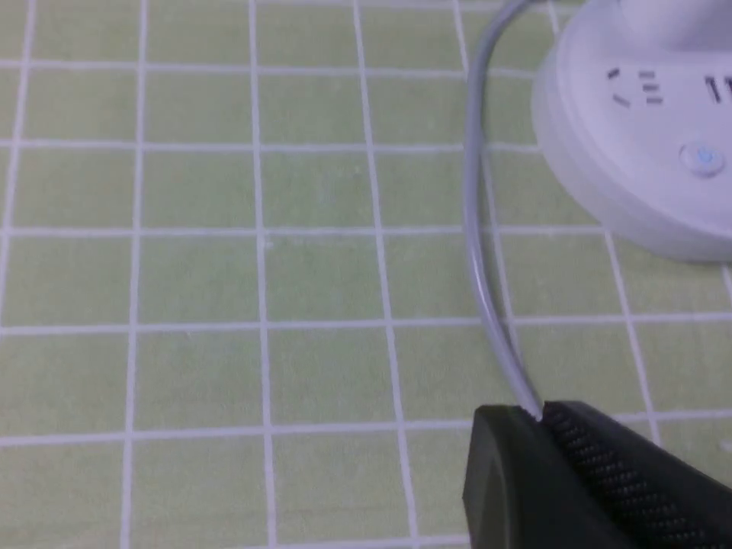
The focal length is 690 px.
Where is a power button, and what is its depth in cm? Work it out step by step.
Position in the image: (704, 158)
Endpoints: (682, 149), (721, 170)
Size in pixels = sqrt((721 - 682)**2 + (170 - 149)**2) = 44 px
Physical size ~ 1.6 cm
Distance = focal length * physical size / size in pixels = 690 * 1.6 / 44 = 25.1 cm
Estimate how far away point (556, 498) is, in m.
0.09
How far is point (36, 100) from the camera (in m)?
0.28
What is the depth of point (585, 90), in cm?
27.0
